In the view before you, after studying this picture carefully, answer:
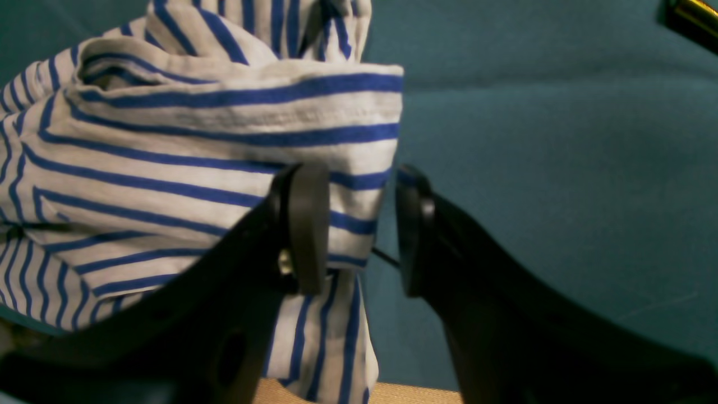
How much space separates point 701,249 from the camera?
14.5 cm

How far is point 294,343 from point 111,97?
144 millimetres

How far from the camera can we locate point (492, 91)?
153 mm

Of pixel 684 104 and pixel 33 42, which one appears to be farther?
pixel 33 42

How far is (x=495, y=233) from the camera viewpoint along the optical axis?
0.527ft

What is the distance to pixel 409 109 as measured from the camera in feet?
0.53

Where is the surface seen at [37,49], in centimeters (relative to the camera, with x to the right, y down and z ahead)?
(-21.0, -10.0, 19.5)

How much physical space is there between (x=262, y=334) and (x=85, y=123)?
0.16 metres

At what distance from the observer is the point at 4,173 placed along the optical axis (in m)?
0.18

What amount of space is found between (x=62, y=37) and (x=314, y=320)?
23.6cm

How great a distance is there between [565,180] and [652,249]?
5.3 centimetres

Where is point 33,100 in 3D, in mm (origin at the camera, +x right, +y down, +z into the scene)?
(-204, -64, 188)

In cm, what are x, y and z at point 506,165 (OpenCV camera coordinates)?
(7.4, -1.9, 15.6)

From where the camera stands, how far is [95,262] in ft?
0.55

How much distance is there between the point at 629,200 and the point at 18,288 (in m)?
0.37

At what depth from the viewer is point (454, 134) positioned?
0.16 metres

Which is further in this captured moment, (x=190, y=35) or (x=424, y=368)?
(x=424, y=368)

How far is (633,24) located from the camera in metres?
0.14

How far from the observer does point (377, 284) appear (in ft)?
0.56

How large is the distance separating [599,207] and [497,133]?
6.2 centimetres

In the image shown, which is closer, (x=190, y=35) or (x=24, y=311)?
(x=190, y=35)
